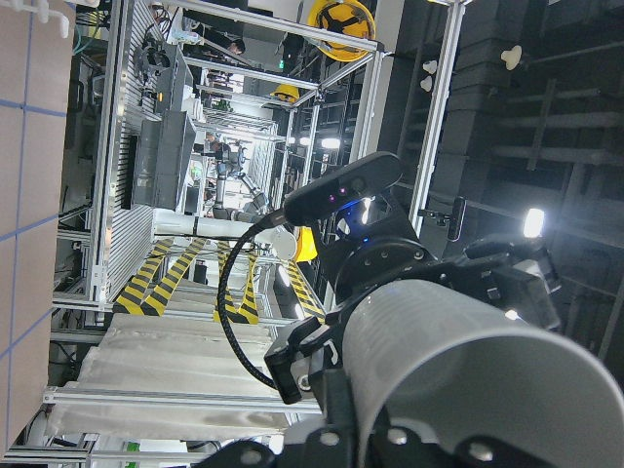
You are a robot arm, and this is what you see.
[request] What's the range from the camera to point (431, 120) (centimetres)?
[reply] 128.2
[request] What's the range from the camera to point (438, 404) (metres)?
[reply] 0.209
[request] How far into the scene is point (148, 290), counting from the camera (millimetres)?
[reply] 2327
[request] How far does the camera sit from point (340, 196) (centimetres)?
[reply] 29.6
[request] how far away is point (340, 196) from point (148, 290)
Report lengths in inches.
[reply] 88.0
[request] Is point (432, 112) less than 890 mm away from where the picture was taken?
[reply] No
